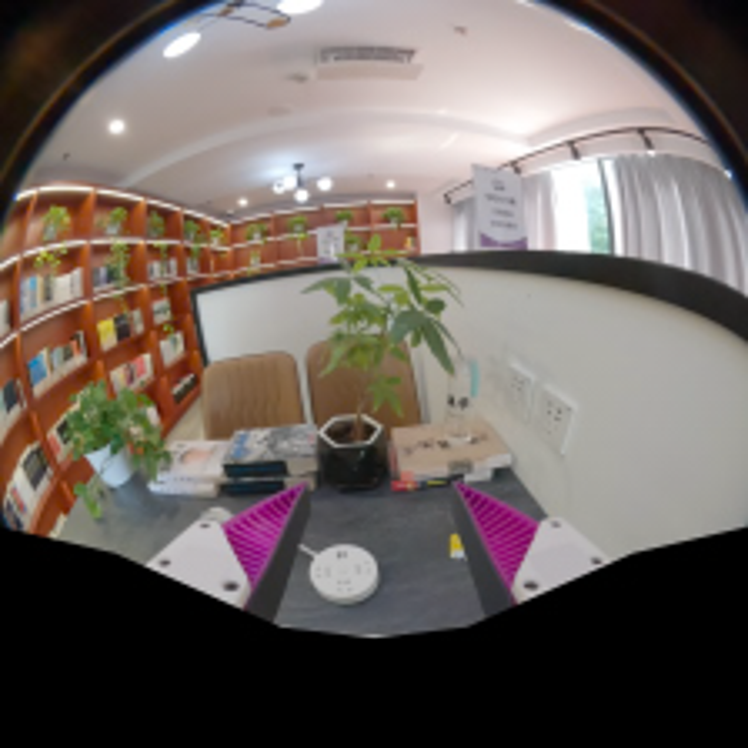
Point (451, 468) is four centimetres above the table.
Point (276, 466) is seven centimetres above the table.
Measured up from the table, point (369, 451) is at ten centimetres.
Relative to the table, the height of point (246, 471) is six centimetres.
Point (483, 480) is zero centimetres above the table.
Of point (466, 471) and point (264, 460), point (264, 460) is higher.
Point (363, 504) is zero centimetres above the table.
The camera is forty-two centimetres above the table.
